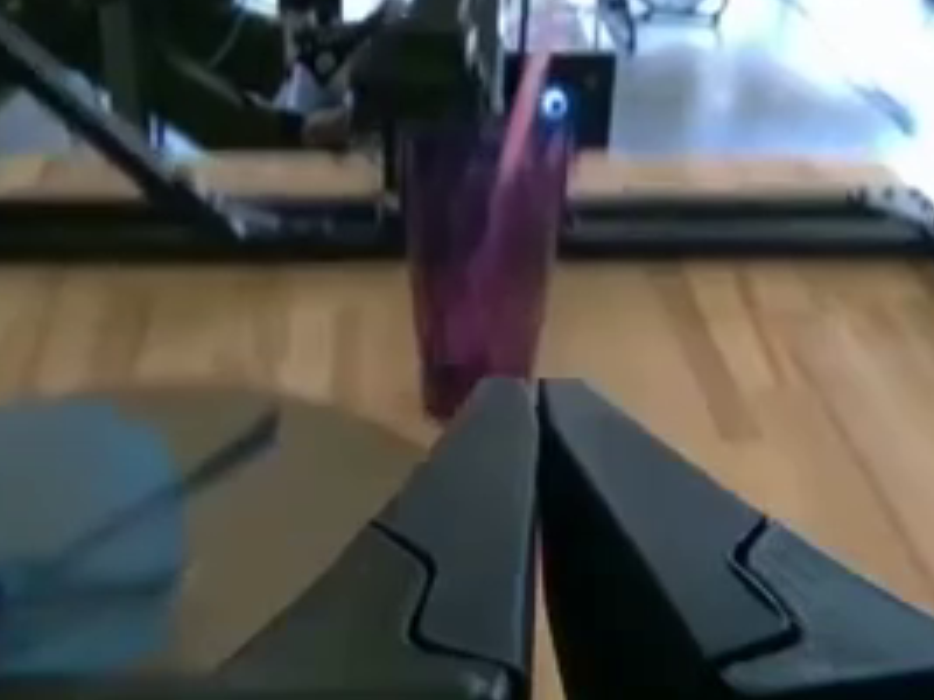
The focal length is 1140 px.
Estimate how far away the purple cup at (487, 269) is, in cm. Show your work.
Real size ≈ 7.2 cm
Edges: (411, 269), (550, 269)
Size in the image = 550 - 411 = 139 px
Distance = focal length · real size / size in the image = 1140 · 7.2 / 139 = 59.1 cm
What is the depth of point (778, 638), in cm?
6.0
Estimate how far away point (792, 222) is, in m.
0.819
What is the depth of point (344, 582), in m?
0.067
